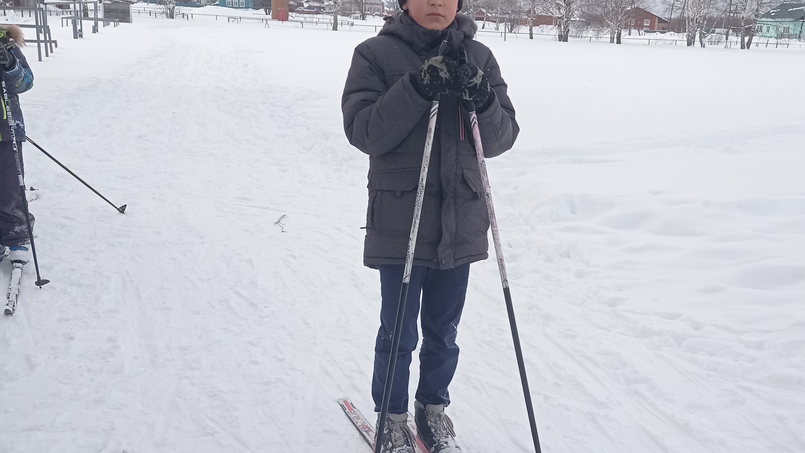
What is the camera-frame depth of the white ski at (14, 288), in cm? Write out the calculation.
Opposite edges: (19, 262), (9, 314)
Physical size across the view ~ 34.4 cm
Apparent size = sqrt((19 - 9)**2 + (314 - 262)**2) = 53 px
Focal length ~ 670 px
Distance from the camera = focal length * physical size / apparent size = 670 * 34.4 / 53 = 434.9 cm
